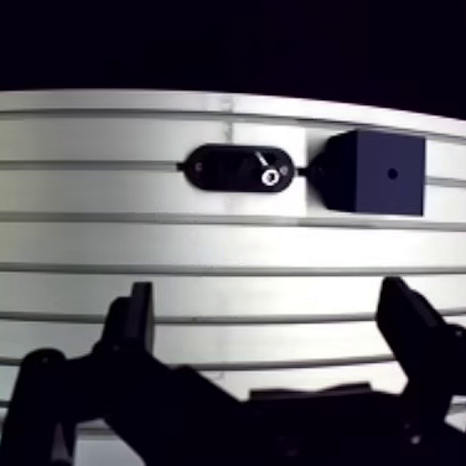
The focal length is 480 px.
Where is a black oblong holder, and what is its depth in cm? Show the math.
Location: (226, 169)
Opposite edges: (176, 166), (296, 170)
Size in pixels = √((296 − 176)² + (170 − 166)²) = 120 px
Real size ≈ 11.7 cm
Depth = focal length × real size ÷ size in pixels = 480 × 11.7 ÷ 120 = 46.8 cm
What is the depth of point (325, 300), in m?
0.478
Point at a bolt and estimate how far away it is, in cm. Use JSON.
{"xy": [272, 180], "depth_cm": 44.9}
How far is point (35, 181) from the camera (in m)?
0.445
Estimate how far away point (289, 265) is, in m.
0.475
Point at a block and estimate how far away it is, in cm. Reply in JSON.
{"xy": [369, 174], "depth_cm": 39.7}
